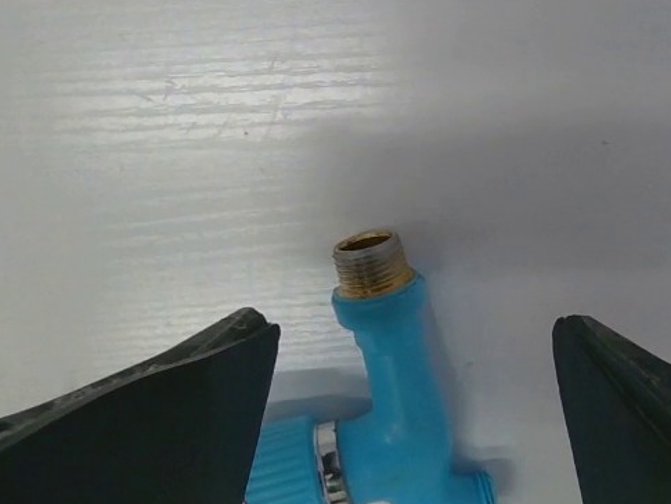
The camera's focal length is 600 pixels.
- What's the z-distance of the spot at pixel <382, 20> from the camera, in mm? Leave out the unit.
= 171
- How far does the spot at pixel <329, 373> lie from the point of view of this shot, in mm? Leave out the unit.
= 208
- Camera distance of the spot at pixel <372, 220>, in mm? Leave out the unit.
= 190
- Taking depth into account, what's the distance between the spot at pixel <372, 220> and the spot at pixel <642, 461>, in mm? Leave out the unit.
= 119
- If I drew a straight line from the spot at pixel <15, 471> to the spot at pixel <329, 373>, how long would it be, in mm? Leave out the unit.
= 154
